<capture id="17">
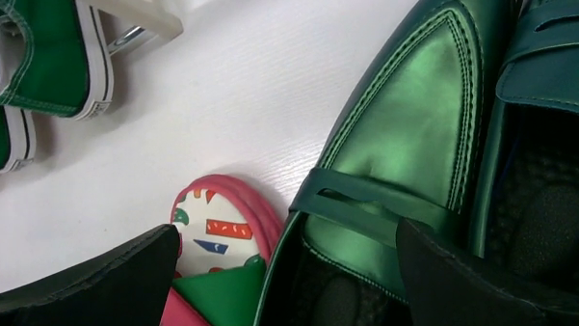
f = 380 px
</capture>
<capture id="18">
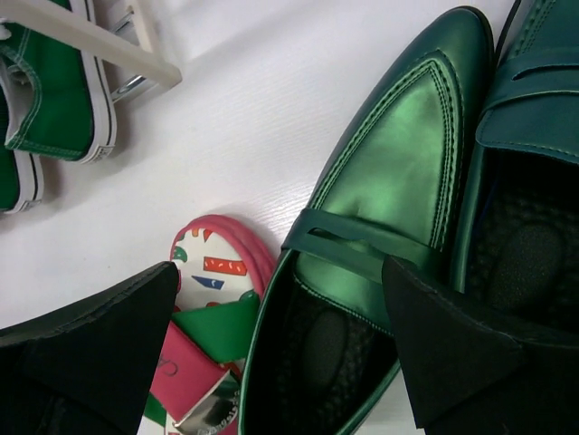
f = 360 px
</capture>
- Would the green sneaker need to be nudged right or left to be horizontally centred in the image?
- Right
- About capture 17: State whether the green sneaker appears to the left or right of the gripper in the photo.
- Left
